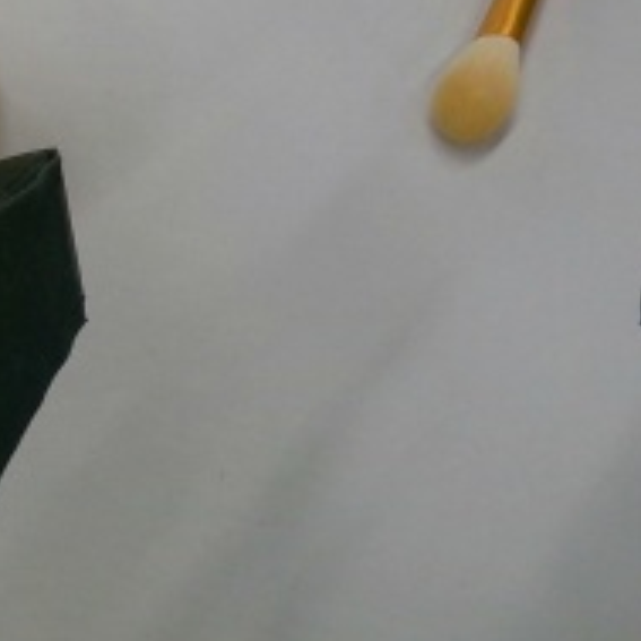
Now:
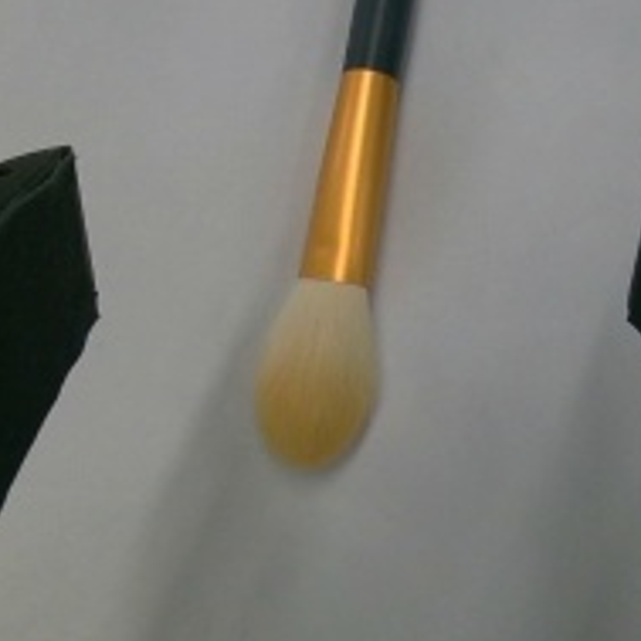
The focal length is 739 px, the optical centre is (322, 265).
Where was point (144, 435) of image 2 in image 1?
[348, 115]
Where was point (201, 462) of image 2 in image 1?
[384, 138]
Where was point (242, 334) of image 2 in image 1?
[426, 73]
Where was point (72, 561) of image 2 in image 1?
[283, 175]
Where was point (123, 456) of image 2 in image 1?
[332, 123]
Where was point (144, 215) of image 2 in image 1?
out of view
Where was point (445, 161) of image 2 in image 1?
[578, 10]
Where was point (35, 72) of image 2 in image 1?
out of view
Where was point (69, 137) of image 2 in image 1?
out of view
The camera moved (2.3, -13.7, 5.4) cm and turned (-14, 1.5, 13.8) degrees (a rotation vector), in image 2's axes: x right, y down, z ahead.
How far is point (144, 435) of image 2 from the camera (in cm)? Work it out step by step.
Same point in image 1: (348, 115)
Lens distortion: small
Corrected for the turn = (348, 115) rotated by (14, -1.5, -13.8) degrees = (267, -85)
Disparity in y = -85 - 435 = -520 px
Pixels from centre = -85 - 265 = -350 px
Depth = (focal length * move down - pixels from centre * move ahead) / disparity = (739 * (-13.7) - (-350) * 5.4) / (-520) = (-10124.3 - (-1890)) / (-520) = -8234.3 / (-520) = 15.8 cm
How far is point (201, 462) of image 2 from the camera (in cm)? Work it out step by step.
Same point in image 1: (384, 138)
Lens distortion: small
Corrected for the turn = (384, 138) rotated by (14, -1.5, -13.8) degrees = (311, -68)
Disparity in y = -68 - 462 = -530 px
Pixels from centre = -68 - 265 = -333 px
Depth = (focal length * move down - pixels from centre * move ahead) / disparity = (739 * (-13.7) - (-333) * 5.4) / (-530) = (-10124.3 - (-1798.2)) / (-530) = -8326.1 / (-530) = 15.7 cm
